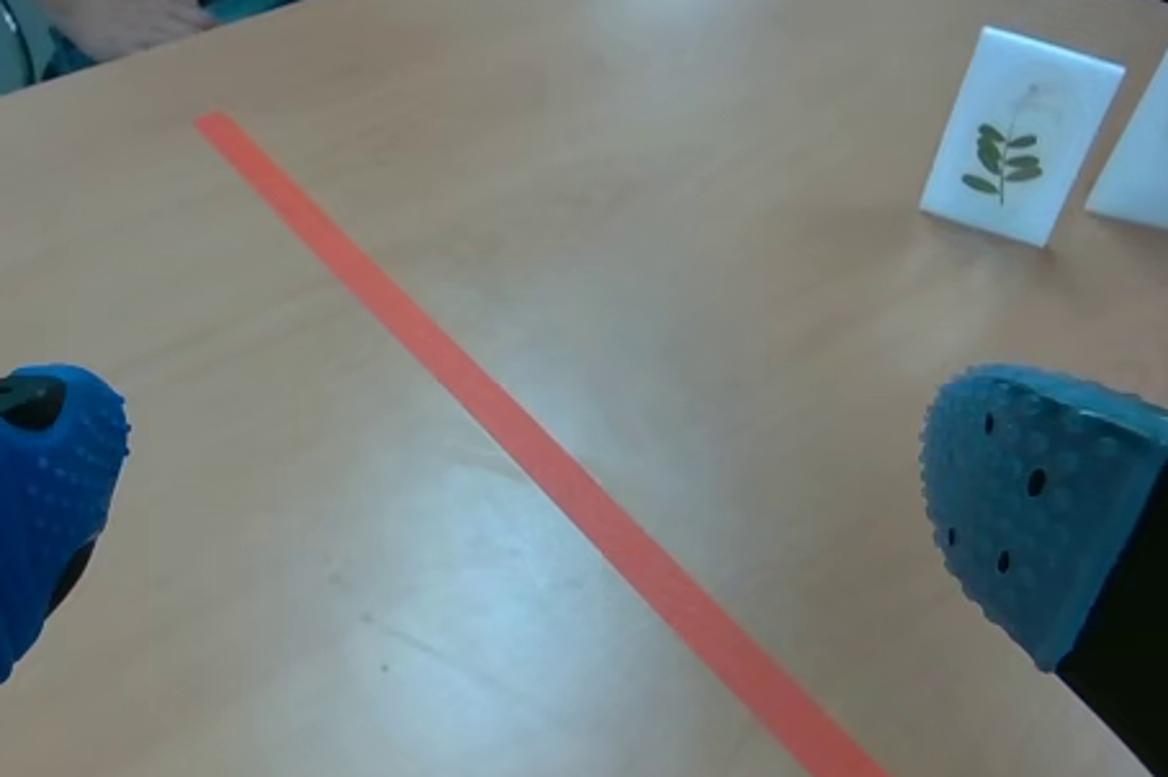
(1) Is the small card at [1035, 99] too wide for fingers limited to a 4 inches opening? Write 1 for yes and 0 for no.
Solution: 0
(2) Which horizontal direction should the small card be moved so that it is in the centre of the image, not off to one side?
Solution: Left
